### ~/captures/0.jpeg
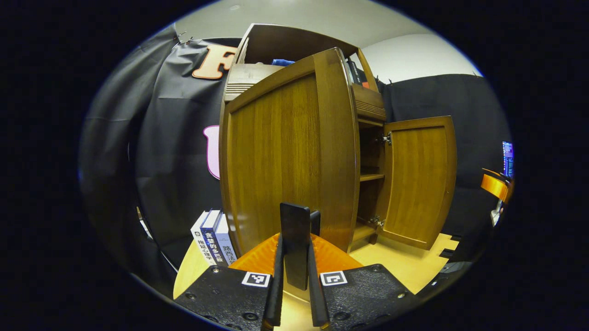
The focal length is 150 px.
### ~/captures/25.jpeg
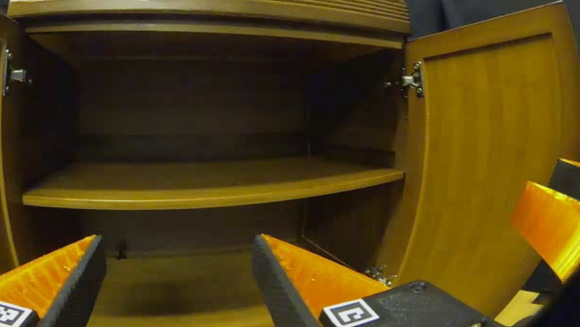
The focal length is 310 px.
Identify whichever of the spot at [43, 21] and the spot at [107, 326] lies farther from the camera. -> Probably the spot at [107, 326].
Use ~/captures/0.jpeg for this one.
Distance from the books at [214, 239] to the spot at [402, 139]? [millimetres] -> Somewhere around 670 mm.
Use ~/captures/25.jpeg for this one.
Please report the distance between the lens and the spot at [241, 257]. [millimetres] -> Roughly 739 mm.
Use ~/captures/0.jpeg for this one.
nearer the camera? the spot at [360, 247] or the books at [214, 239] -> That would be the books at [214, 239].
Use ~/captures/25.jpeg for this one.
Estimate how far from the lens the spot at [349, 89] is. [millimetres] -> 580 mm, roughly.
